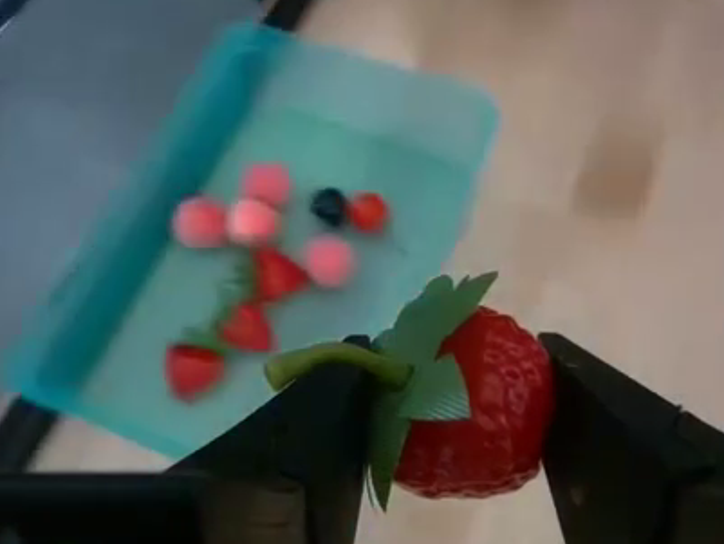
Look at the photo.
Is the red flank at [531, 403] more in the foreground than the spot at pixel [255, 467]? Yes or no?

No

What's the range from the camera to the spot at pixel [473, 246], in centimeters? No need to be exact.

It's 38cm away.

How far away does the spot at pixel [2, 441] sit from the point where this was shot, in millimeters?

It's about 342mm away.

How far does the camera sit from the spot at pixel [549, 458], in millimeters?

The camera is 90mm from the spot at pixel [549, 458].

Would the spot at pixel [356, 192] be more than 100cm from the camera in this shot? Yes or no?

No

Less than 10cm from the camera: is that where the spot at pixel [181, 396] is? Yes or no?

No

